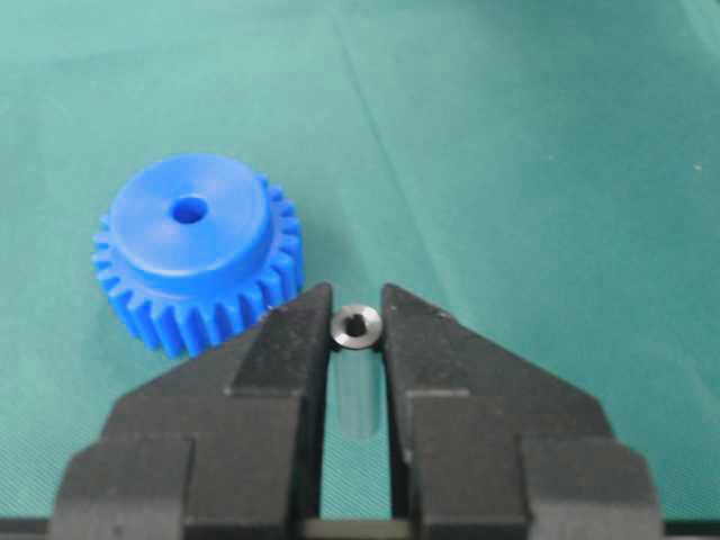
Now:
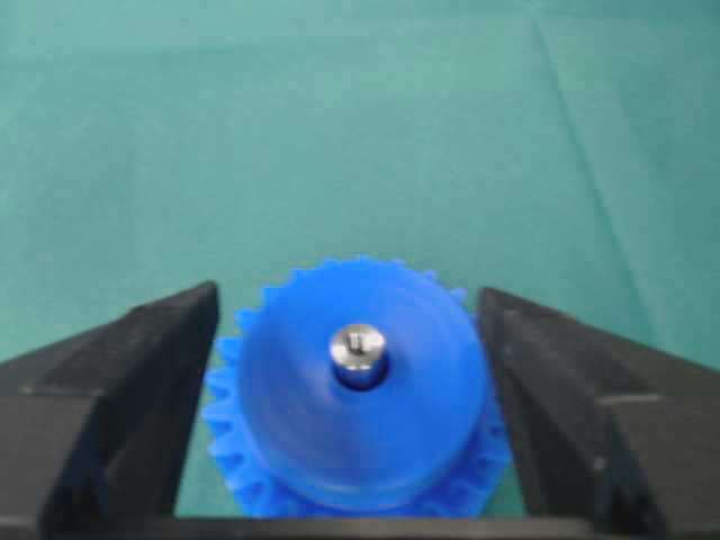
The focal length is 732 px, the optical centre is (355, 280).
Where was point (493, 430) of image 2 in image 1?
[282, 255]
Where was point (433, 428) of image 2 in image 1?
[234, 244]
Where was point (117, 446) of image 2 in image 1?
on the gripper
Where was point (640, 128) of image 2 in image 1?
[407, 84]
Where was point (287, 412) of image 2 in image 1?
[142, 245]
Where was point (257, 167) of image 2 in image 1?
[133, 130]
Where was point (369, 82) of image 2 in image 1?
[215, 69]
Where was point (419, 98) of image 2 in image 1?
[250, 76]
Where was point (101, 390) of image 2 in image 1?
on the gripper
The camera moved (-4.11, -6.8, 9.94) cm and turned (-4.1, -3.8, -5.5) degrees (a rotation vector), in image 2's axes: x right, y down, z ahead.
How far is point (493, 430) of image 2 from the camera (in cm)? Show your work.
Match in image 1: (282, 255)
Lens distortion: small
With the camera's turn undone = (282, 255) rotated by (4.1, 3.8, 5.5) degrees = (336, 198)
Parallax in y = 198 - 430 = -232 px
Pixels from centre = 198 - 280 = -82 px
Depth = (focal length * move down - pixels from centre * move ahead) / parallax = (732 * (-6.8) - (-82) * 9.94) / (-232) = (-4977.6 - (-815.08)) / (-232) = -4162.52 / (-232) = 17.9 cm
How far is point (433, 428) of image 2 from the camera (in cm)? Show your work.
Match in image 1: (234, 244)
Lens distortion: small
With the camera's turn undone = (234, 244) rotated by (4.1, 3.8, 5.5) degrees = (289, 183)
Parallax in y = 183 - 428 = -245 px
Pixels from centre = 183 - 280 = -97 px
Depth = (focal length * move down - pixels from centre * move ahead) / parallax = (732 * (-6.8) - (-97) * 9.94) / (-245) = (-4977.6 - (-964.18)) / (-245) = -4013.42 / (-245) = 16.4 cm
